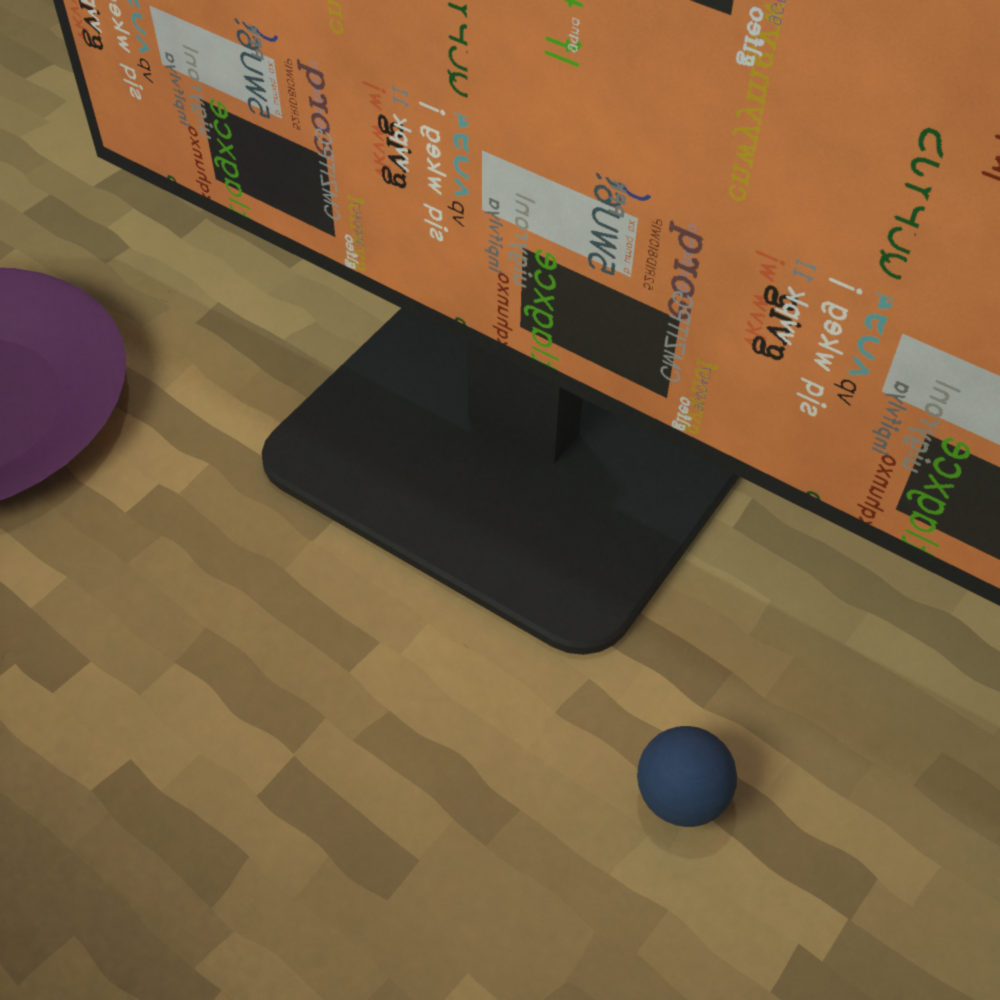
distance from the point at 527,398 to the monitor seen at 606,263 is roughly 127 millimetres
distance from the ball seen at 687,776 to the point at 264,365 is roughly 347 millimetres
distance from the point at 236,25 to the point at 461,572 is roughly 273 millimetres
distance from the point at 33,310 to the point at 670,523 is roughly 383 millimetres
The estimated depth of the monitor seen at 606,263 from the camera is 545 millimetres.
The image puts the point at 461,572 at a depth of 640 millimetres.
